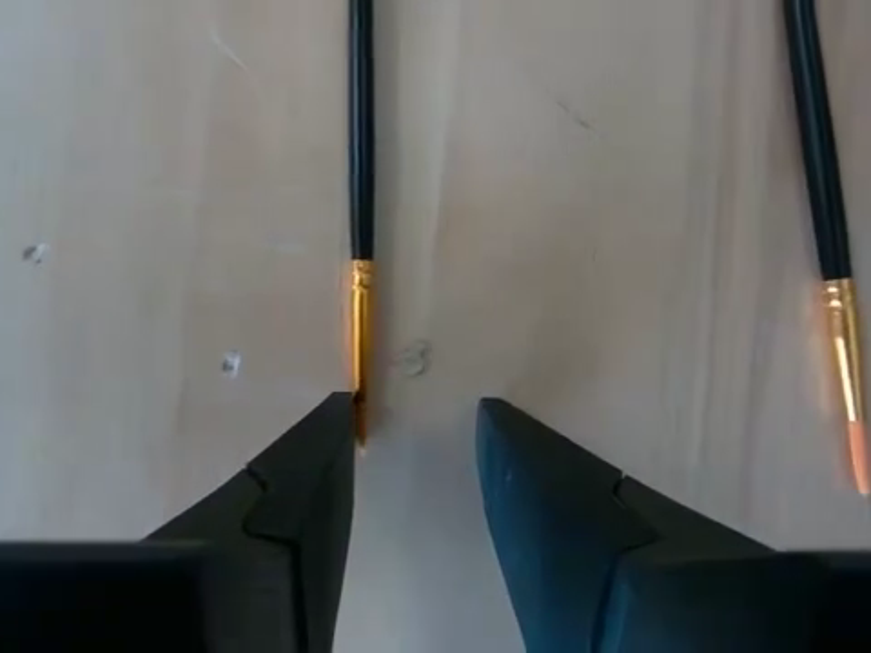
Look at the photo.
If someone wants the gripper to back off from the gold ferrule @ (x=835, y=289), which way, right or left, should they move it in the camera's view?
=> left
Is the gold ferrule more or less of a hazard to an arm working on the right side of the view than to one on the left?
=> more
